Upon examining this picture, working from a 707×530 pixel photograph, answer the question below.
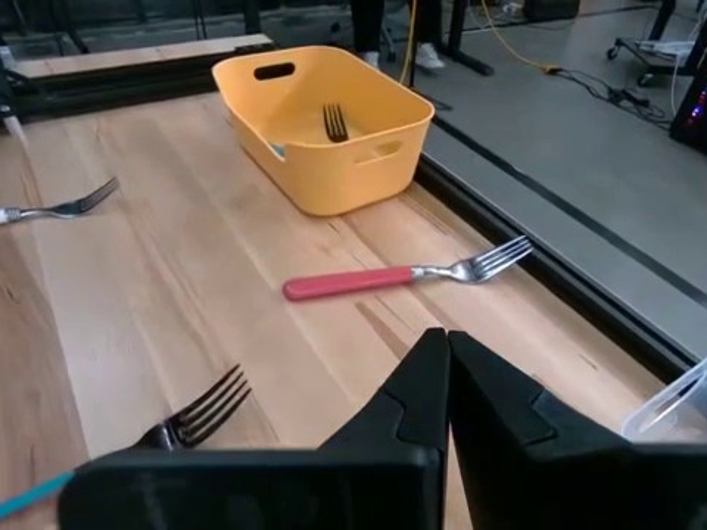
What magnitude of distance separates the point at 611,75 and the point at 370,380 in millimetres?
3609

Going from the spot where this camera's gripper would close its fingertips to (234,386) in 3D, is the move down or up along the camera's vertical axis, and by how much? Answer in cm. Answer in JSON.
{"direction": "down", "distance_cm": 5.6}

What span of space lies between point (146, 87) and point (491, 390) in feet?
2.056

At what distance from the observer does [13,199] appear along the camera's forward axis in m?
0.443

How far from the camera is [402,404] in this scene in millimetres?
69

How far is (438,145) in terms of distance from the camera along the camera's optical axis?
2.346 meters

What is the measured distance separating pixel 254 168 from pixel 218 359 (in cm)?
23.3

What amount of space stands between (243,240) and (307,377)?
0.148 meters

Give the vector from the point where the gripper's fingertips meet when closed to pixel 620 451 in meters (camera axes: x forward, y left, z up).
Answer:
(-0.072, 0.002, 0.004)

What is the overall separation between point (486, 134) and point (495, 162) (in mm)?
294

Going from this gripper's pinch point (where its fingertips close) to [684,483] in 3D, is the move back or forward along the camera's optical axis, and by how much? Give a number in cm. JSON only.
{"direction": "back", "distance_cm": 7.5}

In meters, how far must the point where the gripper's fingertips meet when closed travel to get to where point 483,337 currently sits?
0.236

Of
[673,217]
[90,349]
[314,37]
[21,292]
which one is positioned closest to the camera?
[90,349]

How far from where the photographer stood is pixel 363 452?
0.036m

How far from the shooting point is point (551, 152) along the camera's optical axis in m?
2.326

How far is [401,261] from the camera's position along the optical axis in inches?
15.34

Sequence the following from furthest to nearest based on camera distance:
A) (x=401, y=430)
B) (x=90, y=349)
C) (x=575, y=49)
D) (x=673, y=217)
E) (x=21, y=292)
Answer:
(x=575, y=49)
(x=673, y=217)
(x=21, y=292)
(x=90, y=349)
(x=401, y=430)

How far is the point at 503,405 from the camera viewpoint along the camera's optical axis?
6.7 centimetres

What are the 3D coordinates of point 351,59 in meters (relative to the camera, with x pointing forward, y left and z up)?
(0.507, 0.001, 0.217)

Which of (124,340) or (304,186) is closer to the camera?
(124,340)

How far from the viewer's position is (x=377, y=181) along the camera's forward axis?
1.381ft

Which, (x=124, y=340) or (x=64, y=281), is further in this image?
(x=64, y=281)

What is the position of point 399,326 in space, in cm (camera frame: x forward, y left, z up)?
(33.9, -3.4, -4.3)

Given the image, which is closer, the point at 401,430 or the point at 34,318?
the point at 401,430

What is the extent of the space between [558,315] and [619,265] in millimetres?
1581

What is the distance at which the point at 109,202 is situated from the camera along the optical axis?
0.442 metres

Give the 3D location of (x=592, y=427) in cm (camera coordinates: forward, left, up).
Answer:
(6.0, -3.2, -2.2)
